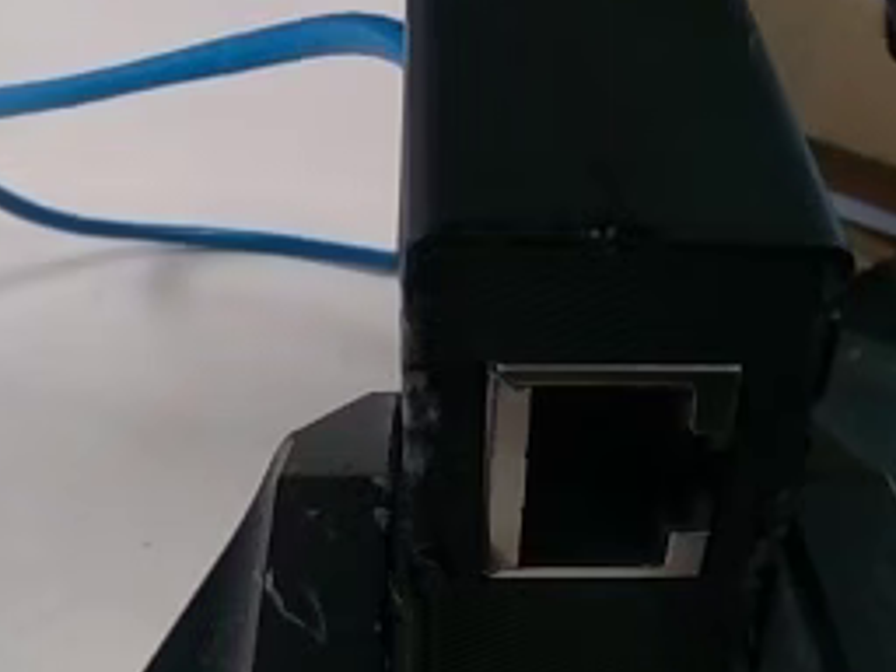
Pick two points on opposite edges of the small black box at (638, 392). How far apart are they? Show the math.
Physical span ≈ 2.1 cm
Opposite edges: (404, 386), (817, 397)
Span in pixels = √((817 − 404)² + (397 − 386)²) = 413 px
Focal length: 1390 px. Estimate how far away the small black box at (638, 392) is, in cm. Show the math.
Distance = focal length × physical span / span in pixels = 1390 × 2.1 / 413 = 7.1 cm
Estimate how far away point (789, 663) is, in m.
0.07
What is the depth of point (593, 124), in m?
0.07
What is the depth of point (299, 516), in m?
0.08
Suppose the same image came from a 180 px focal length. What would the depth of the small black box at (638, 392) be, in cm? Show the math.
Distance = focal length × physical span / span in pixels = 180 × 2.1 / 413 = 0.9 cm
